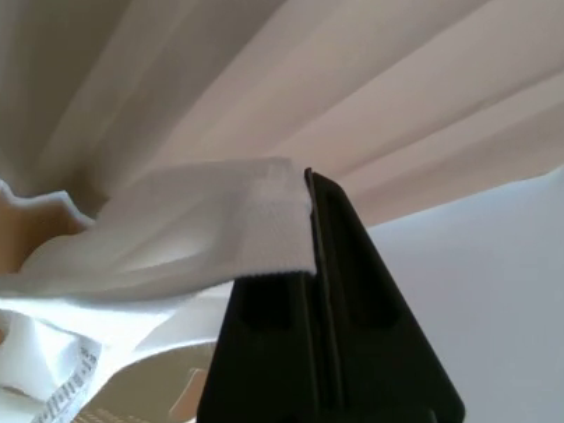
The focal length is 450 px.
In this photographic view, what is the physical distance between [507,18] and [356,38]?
178mm

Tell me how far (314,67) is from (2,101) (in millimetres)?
586

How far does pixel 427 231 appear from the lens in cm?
104.4

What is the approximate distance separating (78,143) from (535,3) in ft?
2.725

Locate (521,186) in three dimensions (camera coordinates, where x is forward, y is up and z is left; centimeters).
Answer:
(90.1, 4.9, -46.6)

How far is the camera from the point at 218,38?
621 mm

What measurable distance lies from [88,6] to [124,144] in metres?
0.375

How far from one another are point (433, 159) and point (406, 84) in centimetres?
24.6

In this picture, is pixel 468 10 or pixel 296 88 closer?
pixel 468 10

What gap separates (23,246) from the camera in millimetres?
1141

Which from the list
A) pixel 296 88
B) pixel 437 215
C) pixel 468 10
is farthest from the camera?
pixel 437 215

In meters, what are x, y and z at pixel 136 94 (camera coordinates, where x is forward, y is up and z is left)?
(0.764, 0.200, 0.248)

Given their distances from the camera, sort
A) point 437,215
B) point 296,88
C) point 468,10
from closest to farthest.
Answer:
1. point 468,10
2. point 296,88
3. point 437,215

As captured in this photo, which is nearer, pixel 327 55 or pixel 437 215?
pixel 327 55

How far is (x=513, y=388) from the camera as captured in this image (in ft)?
2.708

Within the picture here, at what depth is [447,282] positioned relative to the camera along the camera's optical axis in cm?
97.3

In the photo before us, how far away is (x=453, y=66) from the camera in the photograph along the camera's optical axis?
0.632m

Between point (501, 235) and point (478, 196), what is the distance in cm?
10.2

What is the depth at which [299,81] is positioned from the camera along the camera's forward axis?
69.6cm

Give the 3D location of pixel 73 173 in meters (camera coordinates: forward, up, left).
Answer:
(1.068, 0.090, 0.498)

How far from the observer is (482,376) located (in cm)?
87.4

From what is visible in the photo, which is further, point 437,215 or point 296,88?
point 437,215

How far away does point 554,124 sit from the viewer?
2.435ft
